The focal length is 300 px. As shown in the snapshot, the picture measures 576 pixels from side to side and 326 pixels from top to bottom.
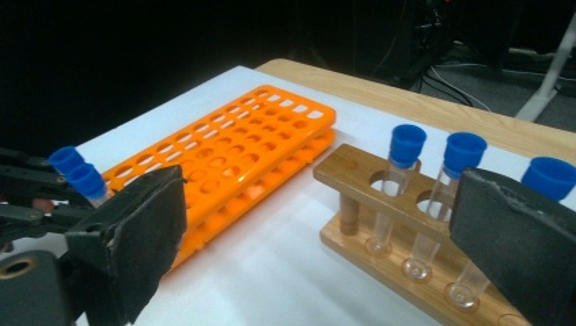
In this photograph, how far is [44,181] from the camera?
21.6 centimetres

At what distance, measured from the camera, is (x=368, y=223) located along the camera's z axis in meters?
0.239

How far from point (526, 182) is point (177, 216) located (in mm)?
136

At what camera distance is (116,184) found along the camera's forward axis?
0.895 feet

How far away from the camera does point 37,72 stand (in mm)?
811

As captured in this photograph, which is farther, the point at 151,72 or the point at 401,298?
the point at 151,72

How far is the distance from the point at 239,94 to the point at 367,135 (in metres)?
0.229

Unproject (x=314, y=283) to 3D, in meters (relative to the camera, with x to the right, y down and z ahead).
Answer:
(0.021, 0.092, 0.224)

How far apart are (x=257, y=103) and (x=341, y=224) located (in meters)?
0.186

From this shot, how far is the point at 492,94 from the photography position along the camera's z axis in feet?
4.901

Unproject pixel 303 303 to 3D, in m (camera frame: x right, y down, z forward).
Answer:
(0.012, 0.103, 0.214)

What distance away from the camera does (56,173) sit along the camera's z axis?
0.229 m

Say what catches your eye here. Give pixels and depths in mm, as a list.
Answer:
- wooden rack (360, 177): 183 mm

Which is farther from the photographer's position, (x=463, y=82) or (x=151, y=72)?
(x=463, y=82)

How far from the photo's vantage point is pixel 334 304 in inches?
8.27

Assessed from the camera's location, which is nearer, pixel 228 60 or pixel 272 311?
pixel 272 311

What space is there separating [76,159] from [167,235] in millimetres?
144

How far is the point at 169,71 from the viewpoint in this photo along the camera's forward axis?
1.143m
